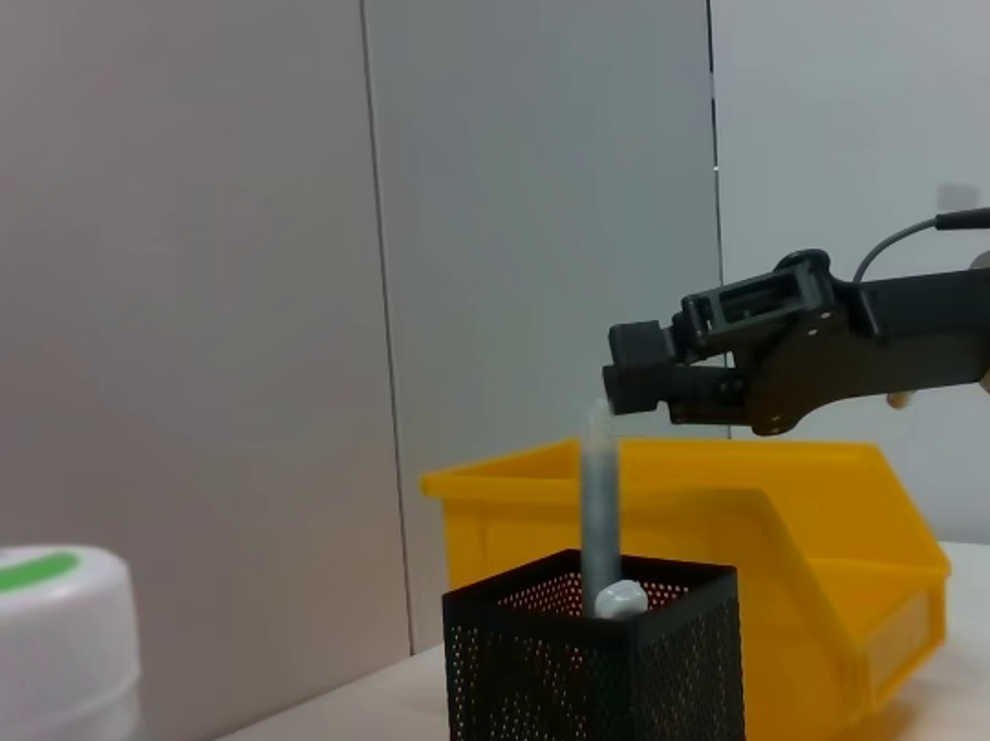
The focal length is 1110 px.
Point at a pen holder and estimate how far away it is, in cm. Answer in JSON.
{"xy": [582, 719], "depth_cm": 32.9}
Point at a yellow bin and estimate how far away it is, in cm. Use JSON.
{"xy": [839, 560], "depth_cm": 57.2}
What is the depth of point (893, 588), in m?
0.548
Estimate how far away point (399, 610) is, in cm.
65.6
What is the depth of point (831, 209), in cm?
91.8
